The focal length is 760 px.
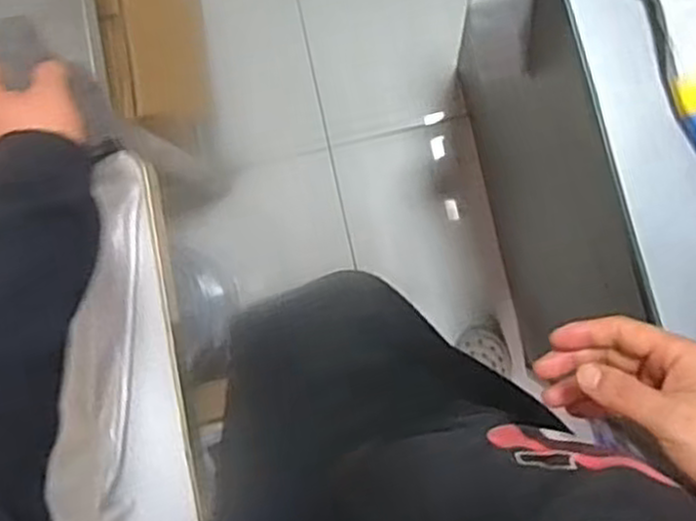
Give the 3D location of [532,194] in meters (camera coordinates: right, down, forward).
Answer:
(0.290, -0.107, 1.161)

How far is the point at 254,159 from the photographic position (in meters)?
1.405

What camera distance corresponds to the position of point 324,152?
4.702 feet

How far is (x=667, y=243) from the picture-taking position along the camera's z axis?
1.895 feet

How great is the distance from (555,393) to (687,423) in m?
0.097

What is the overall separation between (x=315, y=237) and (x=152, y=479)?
74.1cm

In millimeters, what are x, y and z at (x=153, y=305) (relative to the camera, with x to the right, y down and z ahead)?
(-189, 38, 778)

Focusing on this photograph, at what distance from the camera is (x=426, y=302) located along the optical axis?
1436 millimetres

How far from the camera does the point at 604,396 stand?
1.474ft

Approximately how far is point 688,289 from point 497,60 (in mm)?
325

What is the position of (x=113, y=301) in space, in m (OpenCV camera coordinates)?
(-0.224, 0.033, 0.763)

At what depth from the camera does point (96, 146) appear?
592 millimetres

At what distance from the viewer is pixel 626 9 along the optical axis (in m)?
0.575

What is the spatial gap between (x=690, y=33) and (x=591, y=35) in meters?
0.075

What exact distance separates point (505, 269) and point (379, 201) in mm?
269

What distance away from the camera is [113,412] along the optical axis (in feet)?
2.460

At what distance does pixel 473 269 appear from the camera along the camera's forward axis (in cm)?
139.8
